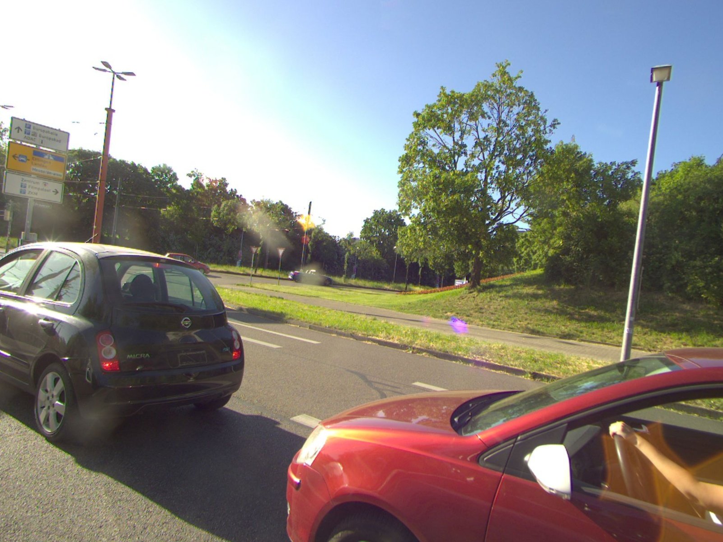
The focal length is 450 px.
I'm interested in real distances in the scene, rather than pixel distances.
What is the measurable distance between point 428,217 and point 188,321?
57.5 feet

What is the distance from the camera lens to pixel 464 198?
20.3 metres

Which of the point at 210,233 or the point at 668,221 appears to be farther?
the point at 210,233

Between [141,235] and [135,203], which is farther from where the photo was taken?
[141,235]

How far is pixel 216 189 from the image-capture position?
75518 mm

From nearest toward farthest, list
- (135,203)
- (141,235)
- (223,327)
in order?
(223,327) < (135,203) < (141,235)

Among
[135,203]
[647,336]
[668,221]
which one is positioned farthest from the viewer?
[135,203]

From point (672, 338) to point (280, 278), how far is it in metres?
38.1

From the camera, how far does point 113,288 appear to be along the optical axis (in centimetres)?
355

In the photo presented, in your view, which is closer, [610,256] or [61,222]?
[610,256]

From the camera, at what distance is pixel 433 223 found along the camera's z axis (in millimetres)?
20791

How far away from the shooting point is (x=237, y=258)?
7529cm

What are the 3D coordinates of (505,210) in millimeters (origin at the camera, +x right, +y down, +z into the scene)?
(7685, -3071, 23758)

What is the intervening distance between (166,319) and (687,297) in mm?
20041

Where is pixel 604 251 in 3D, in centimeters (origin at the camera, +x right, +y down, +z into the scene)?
(1097, -84, 2012)

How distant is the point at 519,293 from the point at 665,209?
22.5ft

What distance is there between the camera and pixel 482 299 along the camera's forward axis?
22.3 metres

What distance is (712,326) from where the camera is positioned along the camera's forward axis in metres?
15.3

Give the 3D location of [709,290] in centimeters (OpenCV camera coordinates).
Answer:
(1314, 70, 1677)

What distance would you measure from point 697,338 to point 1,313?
1800 cm

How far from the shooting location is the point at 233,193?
76.1 m

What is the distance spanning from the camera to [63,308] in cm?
360

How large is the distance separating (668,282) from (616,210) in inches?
151
